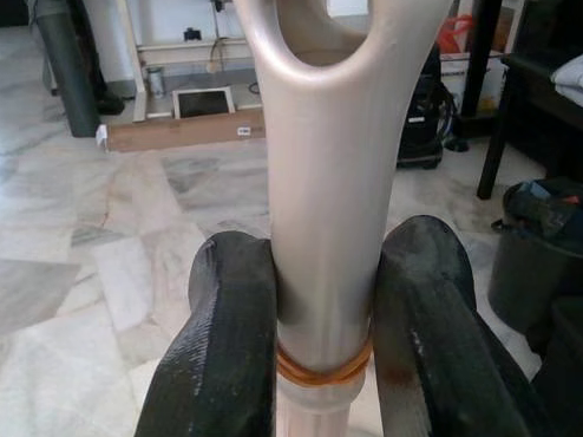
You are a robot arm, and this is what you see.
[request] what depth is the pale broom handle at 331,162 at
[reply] about 7.0cm
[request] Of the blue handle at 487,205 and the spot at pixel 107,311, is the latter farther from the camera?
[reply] not in view
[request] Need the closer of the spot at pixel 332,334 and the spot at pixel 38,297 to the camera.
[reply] the spot at pixel 332,334
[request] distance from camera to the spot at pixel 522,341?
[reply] about 107.2cm
